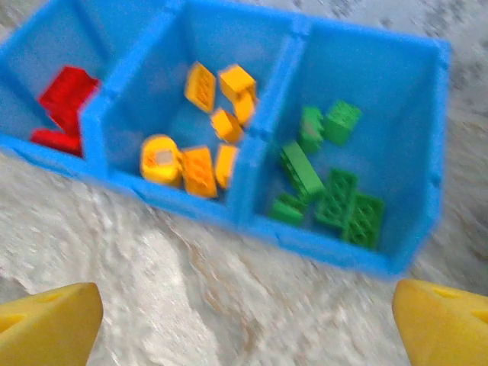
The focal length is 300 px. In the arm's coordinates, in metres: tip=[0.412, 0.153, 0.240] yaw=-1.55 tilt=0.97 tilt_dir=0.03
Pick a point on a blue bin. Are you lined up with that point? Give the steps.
Blue bin: at (141, 46)
Going straight down, the gripper lands at: (252, 335)
Gap right in the image ≈ -0.109 m
Gap up in the image ≈ 0.268 m
Image right, in the arm's axes = (cos(yaw), sin(yaw)) = (cos(-1.55), sin(-1.55)) = (0.021, -1.000)
Image up, in the arm's axes = (-sin(yaw), cos(yaw)) = (1.000, 0.021)
Move = gap right · image right + gap up · image up = -0.109 · (0.021, -1.000) + 0.268 · (1.000, 0.021) = (0.266, 0.115) m
Goal = tip + move = (0.412, 0.153) + (0.266, 0.115) = (0.678, 0.268) m
Distance to move = √(0.266² + 0.115²) = 0.290 m
Lined up (within 0.02 m)? 0.290 ≥ 0.02, so no
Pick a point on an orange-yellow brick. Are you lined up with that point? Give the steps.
Orange-yellow brick: at (199, 177)
Going straight down, the gripper lands at: (252, 335)
Gap right in the image ≈ -0.056 m
Gap up in the image ≈ 0.158 m
Image right, in the arm's axes = (cos(yaw), sin(yaw)) = (cos(-1.55), sin(-1.55)) = (0.021, -1.000)
Image up, in the arm's axes = (-sin(yaw), cos(yaw)) = (1.000, 0.021)
Move = gap right · image right + gap up · image up = -0.056 · (0.021, -1.000) + 0.158 · (1.000, 0.021) = (0.157, 0.059) m
Goal = tip + move = (0.412, 0.153) + (0.157, 0.059) = (0.569, 0.212) m
Distance to move = √(0.157² + 0.059²) = 0.168 m
Lined up (within 0.02 m)? 0.168 ≥ 0.02, so no
